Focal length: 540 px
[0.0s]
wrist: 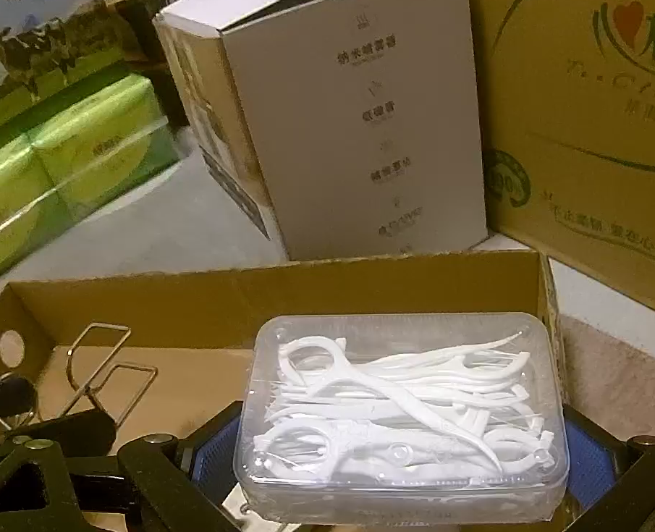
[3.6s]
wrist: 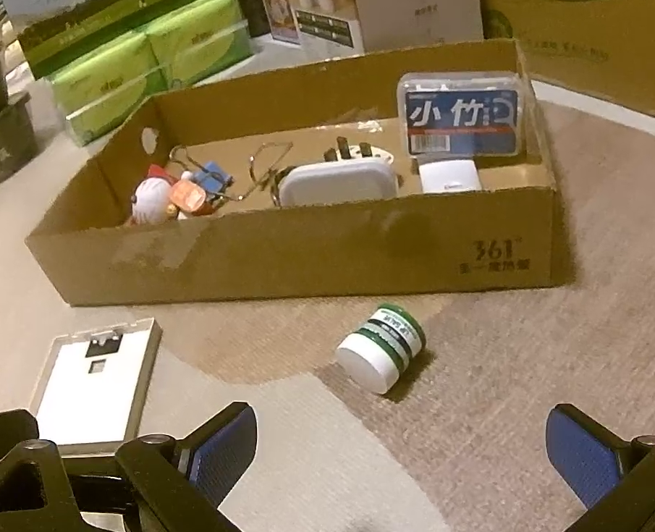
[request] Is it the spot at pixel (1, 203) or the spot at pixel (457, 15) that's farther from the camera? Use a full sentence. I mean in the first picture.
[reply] Given the spot at pixel (1, 203) and the spot at pixel (457, 15), the farther one from the lens is the spot at pixel (1, 203).
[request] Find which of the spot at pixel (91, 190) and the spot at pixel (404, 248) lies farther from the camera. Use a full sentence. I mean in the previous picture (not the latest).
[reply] Ranking the spot at pixel (91, 190) and the spot at pixel (404, 248) by depth, the farther comes out as the spot at pixel (91, 190).
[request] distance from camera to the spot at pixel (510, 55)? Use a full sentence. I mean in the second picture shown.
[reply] Measured from the camera, the spot at pixel (510, 55) is 381 millimeters away.
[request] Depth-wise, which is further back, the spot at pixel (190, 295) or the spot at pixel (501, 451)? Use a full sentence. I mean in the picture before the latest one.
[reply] Between the spot at pixel (501, 451) and the spot at pixel (190, 295), the one that lies farther from the camera is the spot at pixel (190, 295).
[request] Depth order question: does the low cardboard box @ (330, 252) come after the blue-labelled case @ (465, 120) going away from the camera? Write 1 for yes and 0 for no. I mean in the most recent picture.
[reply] 0
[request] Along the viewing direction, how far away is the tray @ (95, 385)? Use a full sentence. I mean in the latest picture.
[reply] The photo places the tray @ (95, 385) at a depth of 300 millimeters.
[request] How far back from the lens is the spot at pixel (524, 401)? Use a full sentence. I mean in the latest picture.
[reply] The depth at the spot at pixel (524, 401) is 227 millimeters.
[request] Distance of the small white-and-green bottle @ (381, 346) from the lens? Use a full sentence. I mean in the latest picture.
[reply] The estimated depth of the small white-and-green bottle @ (381, 346) from the camera is 238 millimeters.
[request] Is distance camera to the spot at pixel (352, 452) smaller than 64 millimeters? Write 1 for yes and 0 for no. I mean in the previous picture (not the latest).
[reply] 0
